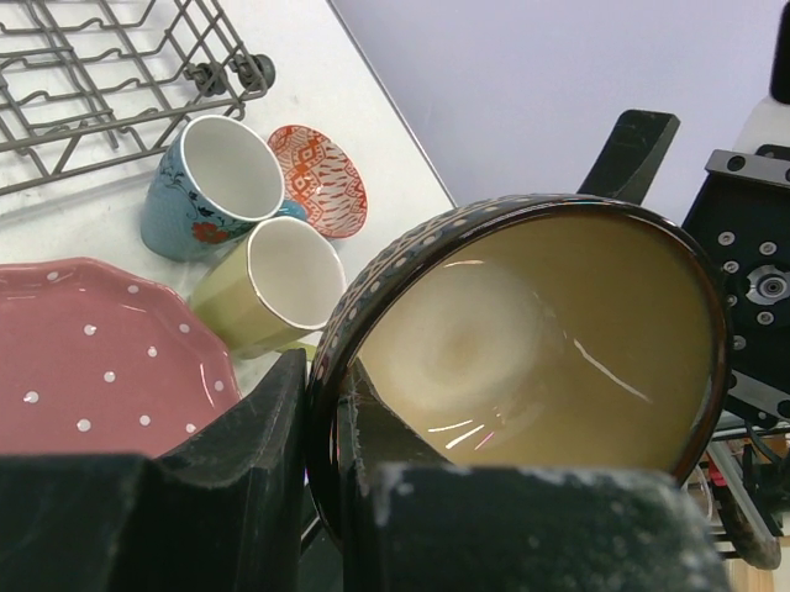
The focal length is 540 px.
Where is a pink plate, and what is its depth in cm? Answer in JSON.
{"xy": [61, 358], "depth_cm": 30.2}
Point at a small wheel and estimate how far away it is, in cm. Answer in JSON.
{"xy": [264, 64], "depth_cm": 44.8}
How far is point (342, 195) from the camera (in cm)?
54.0
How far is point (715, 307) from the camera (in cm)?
13.0
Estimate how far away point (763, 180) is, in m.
0.199
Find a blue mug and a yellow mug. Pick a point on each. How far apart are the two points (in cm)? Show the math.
Blue mug: pixel (195, 191), depth ≈ 34.1 cm
Yellow mug: pixel (261, 308), depth ≈ 33.4 cm
Gap in the image plane ≈ 8.6 cm
Depth gap = 34.1 - 33.4 = 0.7 cm
Distance = sqrt(gap in the image plane^2 + depth gap^2) = sqrt(8.6^2 + 0.7^2) = 8.6 cm
